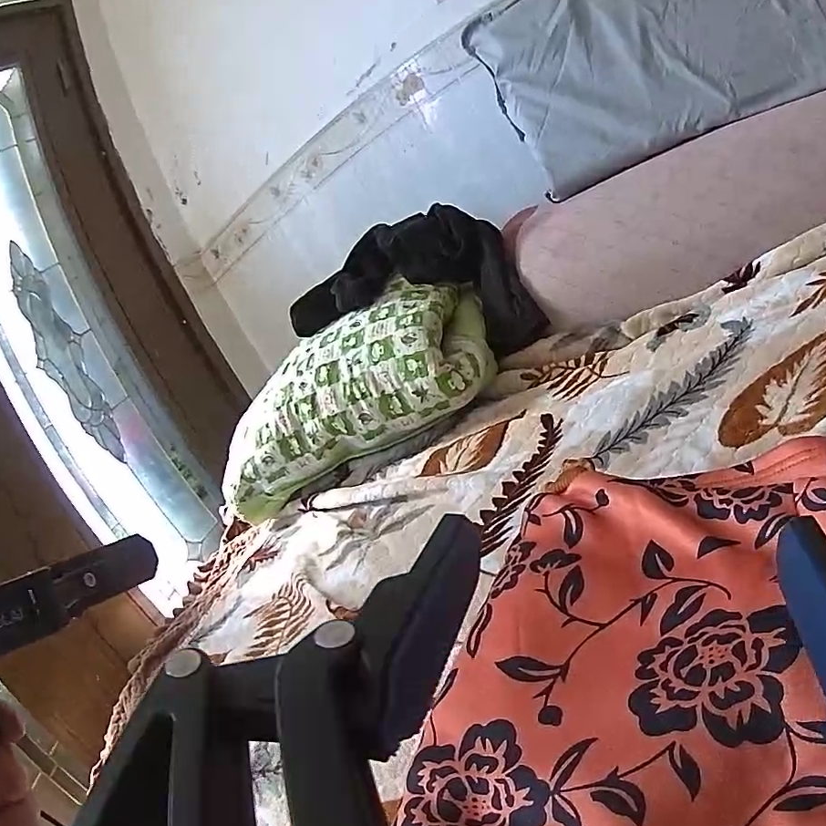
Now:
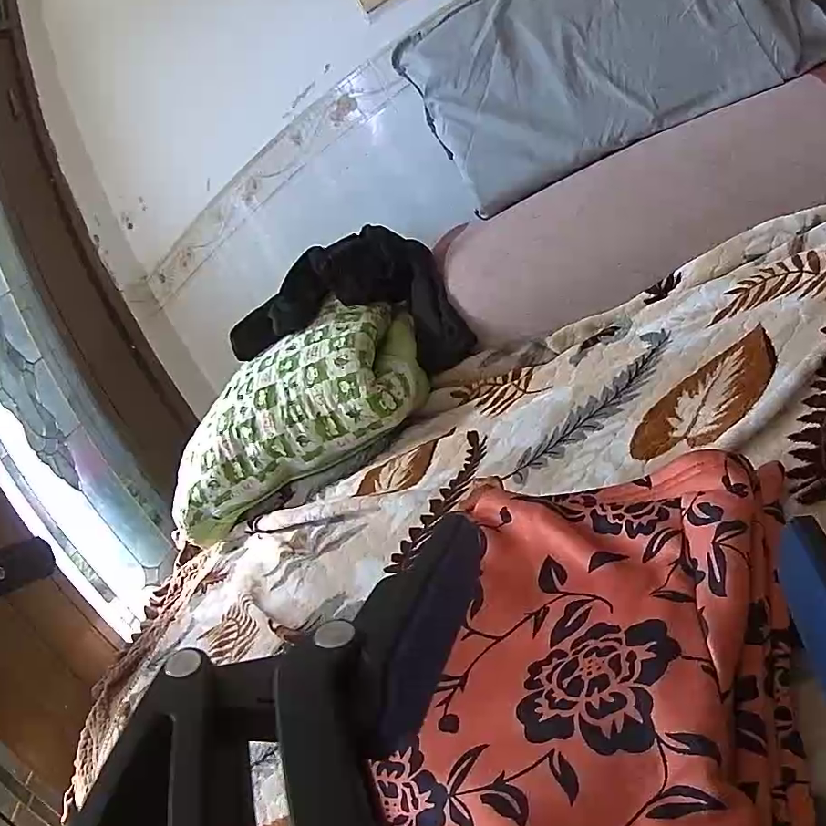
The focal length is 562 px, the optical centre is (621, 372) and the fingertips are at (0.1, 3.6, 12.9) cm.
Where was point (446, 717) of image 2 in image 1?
[546, 708]
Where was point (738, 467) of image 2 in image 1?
out of view
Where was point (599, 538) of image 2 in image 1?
[706, 523]
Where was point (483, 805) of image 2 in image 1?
[593, 802]
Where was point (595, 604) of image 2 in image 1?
[709, 591]
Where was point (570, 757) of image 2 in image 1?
[692, 749]
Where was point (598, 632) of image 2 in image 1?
[716, 619]
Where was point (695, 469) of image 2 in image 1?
[801, 455]
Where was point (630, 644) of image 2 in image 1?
[754, 631]
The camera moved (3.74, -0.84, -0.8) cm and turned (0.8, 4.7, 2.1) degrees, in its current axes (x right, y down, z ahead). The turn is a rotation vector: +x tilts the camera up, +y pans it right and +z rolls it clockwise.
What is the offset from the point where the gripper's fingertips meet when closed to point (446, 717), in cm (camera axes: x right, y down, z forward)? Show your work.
In image 1: (546, 708)
Lens distortion: too large to triangulate
Estimated depth ≈ 21.9 cm
Right of the camera ≈ -8.3 cm
Down from the camera ≈ 16.2 cm
Offset = (right, down, depth) − fingertips = (-8.3, 16.2, 21.9) − (0.1, 3.6, 12.9) = (-8.4, 12.6, 9.0) cm
Between the fingers? no
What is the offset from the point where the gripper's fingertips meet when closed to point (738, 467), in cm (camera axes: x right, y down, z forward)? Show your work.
In image 1: out of view, so can't triangulate
Estimated depth ≈ 32.1 cm
Right of the camera ≈ 6.9 cm
Down from the camera ≈ 5.6 cm
Offset = (right, down, depth) − fingertips = (6.9, 5.6, 32.1) − (0.1, 3.6, 12.9) = (6.8, 2.0, 19.2) cm
Between the fingers? no
